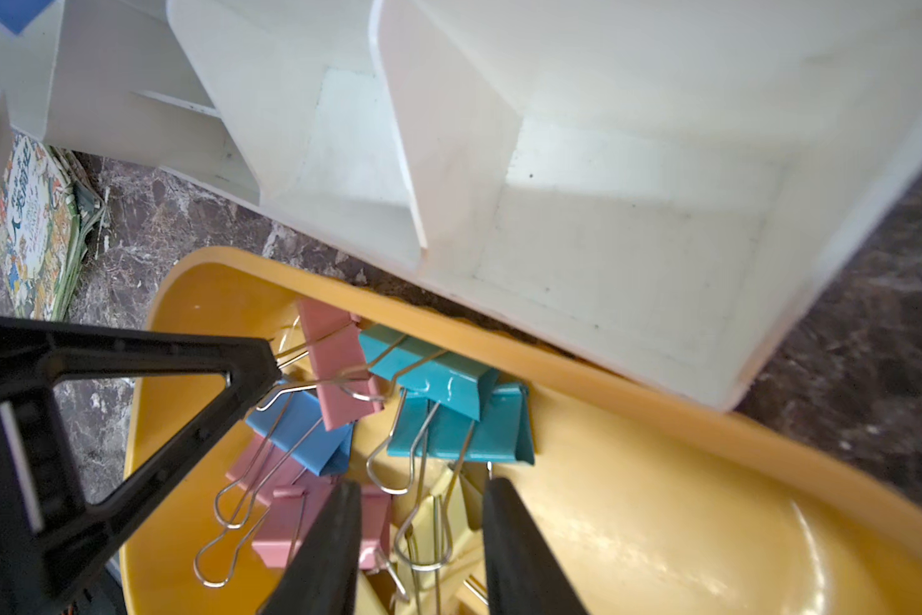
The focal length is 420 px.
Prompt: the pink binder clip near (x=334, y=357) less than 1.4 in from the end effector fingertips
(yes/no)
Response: no

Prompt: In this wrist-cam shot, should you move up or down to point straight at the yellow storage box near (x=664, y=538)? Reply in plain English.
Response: Move the hand down.

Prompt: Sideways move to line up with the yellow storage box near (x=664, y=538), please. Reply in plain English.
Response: 3 in to the right, roughly.

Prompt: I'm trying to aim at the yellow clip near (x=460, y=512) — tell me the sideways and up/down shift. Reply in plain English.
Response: Translate 1 in to the right and 2 in down.

